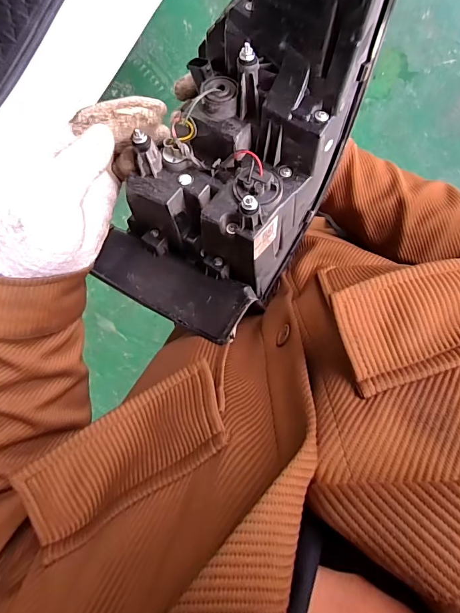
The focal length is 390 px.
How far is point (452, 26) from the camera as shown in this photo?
3.395 ft

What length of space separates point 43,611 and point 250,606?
140 millimetres

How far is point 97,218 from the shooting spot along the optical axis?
0.322 meters

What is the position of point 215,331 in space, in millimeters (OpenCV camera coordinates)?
(-9, 13, 324)

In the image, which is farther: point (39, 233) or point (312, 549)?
point (39, 233)

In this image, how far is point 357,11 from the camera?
186mm

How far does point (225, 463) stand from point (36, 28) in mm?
927

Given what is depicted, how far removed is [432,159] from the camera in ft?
3.948

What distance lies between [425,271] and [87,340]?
1681mm

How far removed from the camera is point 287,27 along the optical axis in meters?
0.225

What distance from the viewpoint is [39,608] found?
252mm

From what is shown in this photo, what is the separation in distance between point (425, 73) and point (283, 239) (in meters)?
1.227

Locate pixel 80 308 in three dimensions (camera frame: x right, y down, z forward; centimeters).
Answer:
(-12.8, -0.6, 36.3)

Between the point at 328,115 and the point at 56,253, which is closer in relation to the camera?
the point at 328,115

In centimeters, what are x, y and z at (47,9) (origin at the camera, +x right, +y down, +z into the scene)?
(-37.9, -62.1, 72.2)

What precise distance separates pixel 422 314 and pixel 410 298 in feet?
0.034

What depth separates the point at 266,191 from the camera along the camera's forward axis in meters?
0.281

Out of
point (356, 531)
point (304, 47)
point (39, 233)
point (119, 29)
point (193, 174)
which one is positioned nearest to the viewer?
point (356, 531)

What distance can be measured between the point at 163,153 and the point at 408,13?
128.4 cm

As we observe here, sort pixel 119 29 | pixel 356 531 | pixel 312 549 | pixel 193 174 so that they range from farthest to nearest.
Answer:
pixel 119 29 > pixel 193 174 > pixel 312 549 > pixel 356 531

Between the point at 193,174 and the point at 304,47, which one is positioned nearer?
the point at 304,47

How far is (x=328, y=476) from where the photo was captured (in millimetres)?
195

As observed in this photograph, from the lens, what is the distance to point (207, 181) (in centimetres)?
31.0
